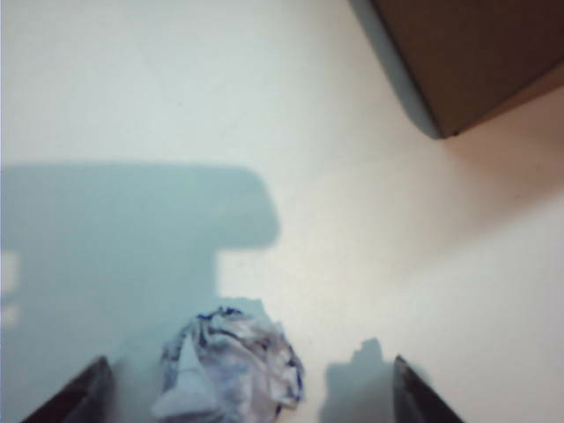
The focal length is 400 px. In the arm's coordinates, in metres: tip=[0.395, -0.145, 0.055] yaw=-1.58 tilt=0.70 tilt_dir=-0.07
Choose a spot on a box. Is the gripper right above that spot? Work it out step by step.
Box: at (476, 62)
Spot straight below the gripper: (250, 372)
Gap right in the image ≈ 0.051 m
Gap up in the image ≈ 0.073 m
Image right, in the arm's axes = (cos(yaw), sin(yaw)) = (cos(-1.58), sin(-1.58)) = (-0.009, -1.000)
Image up, in the arm's axes = (-sin(yaw), cos(yaw)) = (1.000, -0.009)
Move = gap right × image right + gap up × image up = 0.051 × (-0.009, -1.000) + 0.073 × (1.000, -0.009) = (0.073, -0.052) m
Target = tip + move = (0.395, -0.145) + (0.073, -0.052) = (0.468, -0.197) m
Length of the move = √(0.073² + (-0.052)²) = 0.090 m
Lined up (within 0.02 m)? 0.090 ≥ 0.02, so no
